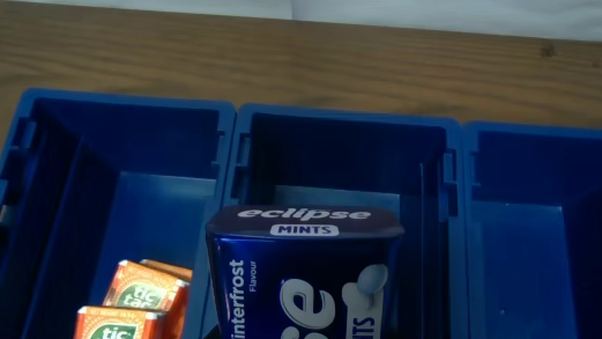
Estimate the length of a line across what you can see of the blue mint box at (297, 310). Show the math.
True size ~ 3.0 cm
Endpoints: (216, 310), (387, 310)
Size in pixels = 387 - 216 = 171 px
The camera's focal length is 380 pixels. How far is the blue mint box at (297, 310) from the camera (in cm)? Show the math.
Depth = focal length * true size / size in pixels = 380 * 3.0 / 171 = 6.7 cm
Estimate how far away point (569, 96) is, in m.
0.266
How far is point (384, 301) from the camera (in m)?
0.065
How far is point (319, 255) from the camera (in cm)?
6.2
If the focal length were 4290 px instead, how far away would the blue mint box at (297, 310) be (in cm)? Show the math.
Depth = focal length * true size / size in pixels = 4290 * 3.0 / 171 = 75.3 cm
